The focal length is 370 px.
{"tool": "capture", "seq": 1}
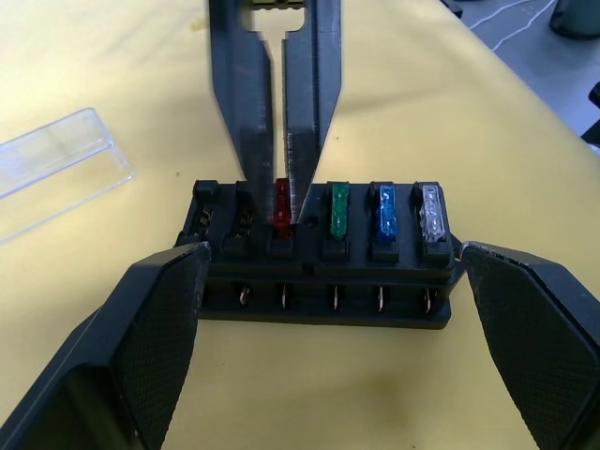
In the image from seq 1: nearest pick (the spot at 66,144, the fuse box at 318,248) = fuse box at 318,248
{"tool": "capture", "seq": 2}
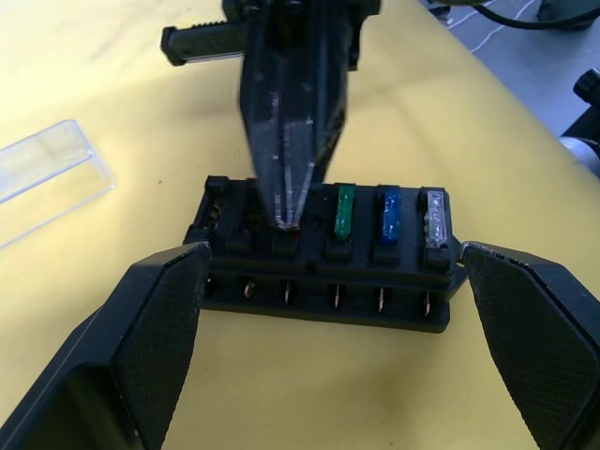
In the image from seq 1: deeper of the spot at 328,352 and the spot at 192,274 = spot at 328,352
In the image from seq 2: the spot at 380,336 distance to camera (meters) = 0.13
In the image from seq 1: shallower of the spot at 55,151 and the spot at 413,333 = spot at 413,333
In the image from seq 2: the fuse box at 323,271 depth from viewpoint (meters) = 0.12
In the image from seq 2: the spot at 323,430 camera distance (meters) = 0.11
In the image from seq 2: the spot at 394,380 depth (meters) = 0.12
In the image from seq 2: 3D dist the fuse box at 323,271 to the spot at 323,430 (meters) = 0.05
